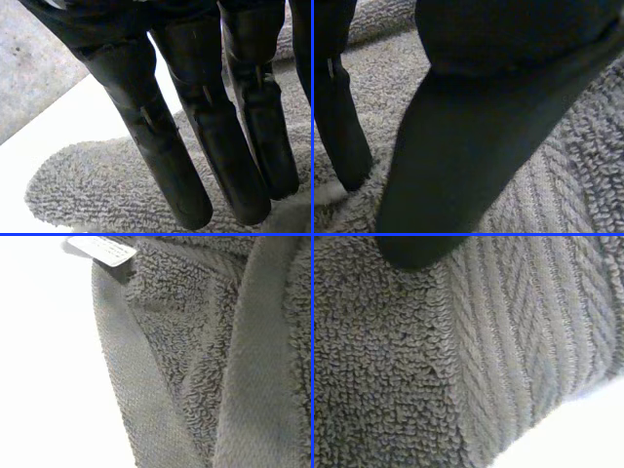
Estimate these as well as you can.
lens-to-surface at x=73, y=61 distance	62 cm
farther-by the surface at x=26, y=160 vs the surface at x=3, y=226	10 cm
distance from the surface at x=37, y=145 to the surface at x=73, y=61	21 cm
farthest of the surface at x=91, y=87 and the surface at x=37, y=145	the surface at x=91, y=87
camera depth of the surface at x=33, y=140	51 cm
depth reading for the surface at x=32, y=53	57 cm
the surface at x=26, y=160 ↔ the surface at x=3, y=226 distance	14 cm
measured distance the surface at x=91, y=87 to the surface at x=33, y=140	14 cm
